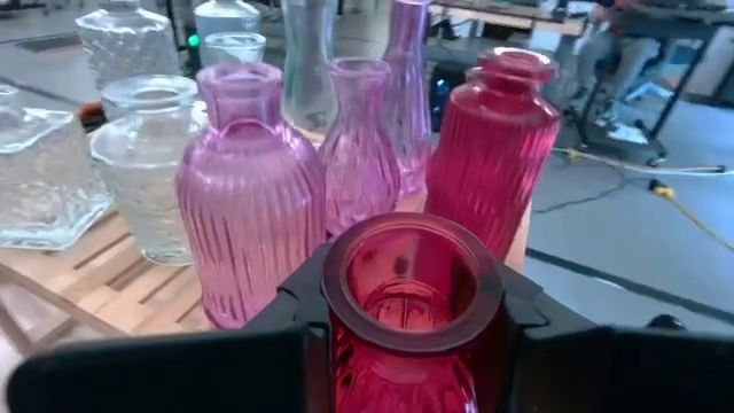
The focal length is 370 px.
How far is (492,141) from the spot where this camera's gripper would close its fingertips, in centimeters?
8.7

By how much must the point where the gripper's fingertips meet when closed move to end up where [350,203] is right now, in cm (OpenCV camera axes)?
(-2.0, -1.9, 13.6)

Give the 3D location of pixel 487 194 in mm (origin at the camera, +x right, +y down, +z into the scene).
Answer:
(60, -5, 181)

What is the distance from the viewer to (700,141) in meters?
3.224

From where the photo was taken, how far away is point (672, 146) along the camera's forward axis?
3.107 metres

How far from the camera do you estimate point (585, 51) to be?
3.001 meters

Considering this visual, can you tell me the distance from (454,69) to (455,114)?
8.695 feet

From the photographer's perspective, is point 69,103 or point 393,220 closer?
point 393,220

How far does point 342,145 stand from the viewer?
233mm

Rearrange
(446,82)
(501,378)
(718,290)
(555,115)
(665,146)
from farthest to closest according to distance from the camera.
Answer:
(665,146)
(446,82)
(718,290)
(555,115)
(501,378)

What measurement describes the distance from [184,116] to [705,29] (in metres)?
3.471

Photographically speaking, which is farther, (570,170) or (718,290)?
(570,170)

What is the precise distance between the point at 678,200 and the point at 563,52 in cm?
128.3

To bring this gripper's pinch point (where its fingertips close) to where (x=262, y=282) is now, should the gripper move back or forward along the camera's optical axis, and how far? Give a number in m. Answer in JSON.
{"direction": "forward", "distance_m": 0.056}

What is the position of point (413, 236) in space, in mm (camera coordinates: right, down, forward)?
(12, 8, 90)

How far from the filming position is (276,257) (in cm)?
15.8

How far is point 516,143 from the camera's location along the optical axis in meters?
0.164

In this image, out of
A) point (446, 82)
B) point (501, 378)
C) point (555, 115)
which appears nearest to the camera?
point (501, 378)

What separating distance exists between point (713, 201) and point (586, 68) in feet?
4.479

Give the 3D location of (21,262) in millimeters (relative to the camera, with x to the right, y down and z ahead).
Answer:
(-212, 36, 227)

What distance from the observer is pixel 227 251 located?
0.506 feet

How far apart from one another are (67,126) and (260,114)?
0.537 ft

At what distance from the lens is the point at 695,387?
39 mm

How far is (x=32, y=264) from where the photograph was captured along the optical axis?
0.742ft

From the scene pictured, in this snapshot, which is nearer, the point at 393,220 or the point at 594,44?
the point at 393,220

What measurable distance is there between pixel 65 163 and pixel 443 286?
244 millimetres

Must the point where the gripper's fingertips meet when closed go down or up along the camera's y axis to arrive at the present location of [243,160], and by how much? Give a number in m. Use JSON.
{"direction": "up", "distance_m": 0.036}
